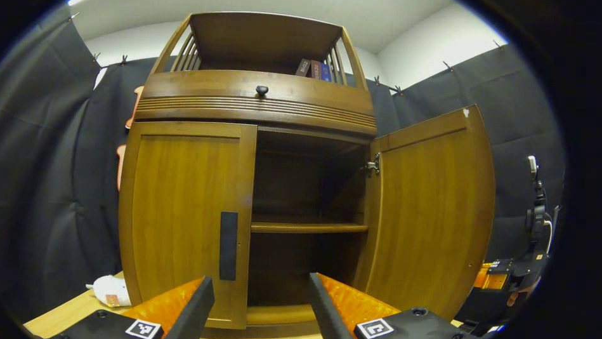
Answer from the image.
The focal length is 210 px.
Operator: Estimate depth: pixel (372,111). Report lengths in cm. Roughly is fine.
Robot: Estimated at 47 cm.
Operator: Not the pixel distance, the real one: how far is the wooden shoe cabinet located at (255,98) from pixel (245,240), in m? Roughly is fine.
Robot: About 0.33 m.
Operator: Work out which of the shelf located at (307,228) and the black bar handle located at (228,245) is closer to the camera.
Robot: Closer: the black bar handle
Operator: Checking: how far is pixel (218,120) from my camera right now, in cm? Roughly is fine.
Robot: About 37 cm from the camera.
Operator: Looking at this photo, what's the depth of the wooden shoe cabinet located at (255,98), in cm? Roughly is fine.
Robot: About 40 cm.
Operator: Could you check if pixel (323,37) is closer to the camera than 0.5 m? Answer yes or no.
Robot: no
